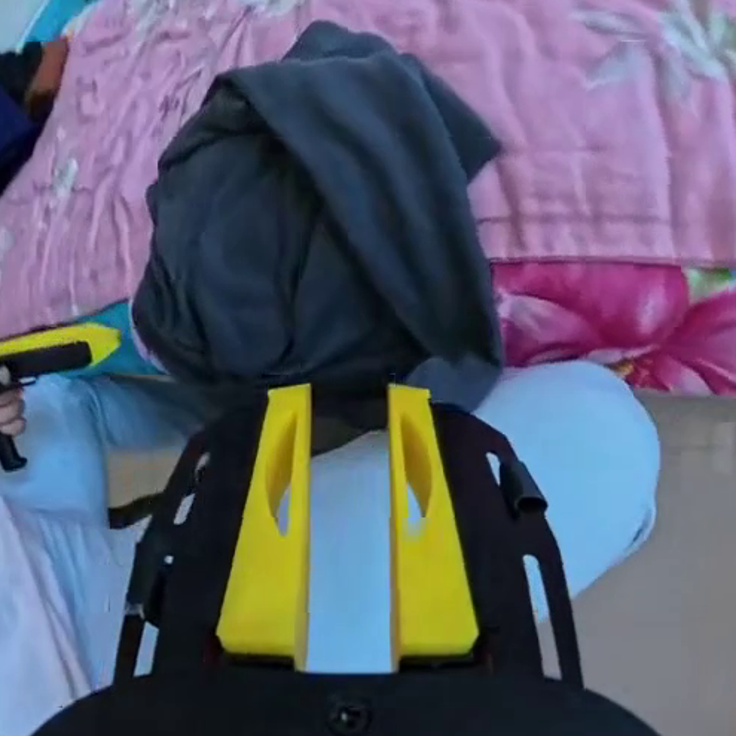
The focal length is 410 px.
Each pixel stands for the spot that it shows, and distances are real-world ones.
Q: How far is the spot at x=492, y=213 from the spot at x=586, y=345? Tell me briefly.
A: approx 10.7 centimetres
Q: How far is the spot at x=516, y=57 from the spot at x=94, y=223? Tell me briefly.
A: approx 49.6 centimetres
Q: How far is the spot at x=521, y=424 from the spot at x=510, y=194? Tell me briefly.
A: approx 14.4 centimetres
Q: How far away does the spot at x=94, y=223 sit from the point where this was shot? Answer in a sentence.
A: The spot at x=94, y=223 sits about 44.3 centimetres away.
Q: For this image, determine the depth of the spot at x=521, y=424. Tell me briefly.
A: Around 24.4 centimetres.
Q: depth from camera for the spot at x=516, y=57
Tell me briefly.
A: About 24.2 centimetres.
Q: Which is at less depth: the spot at x=586, y=345 or the spot at x=592, y=191? Answer in a sentence.
A: The spot at x=592, y=191 sits closer.
Q: depth of the spot at x=510, y=194
Answer in a sentence.
A: The depth is 24.4 centimetres.
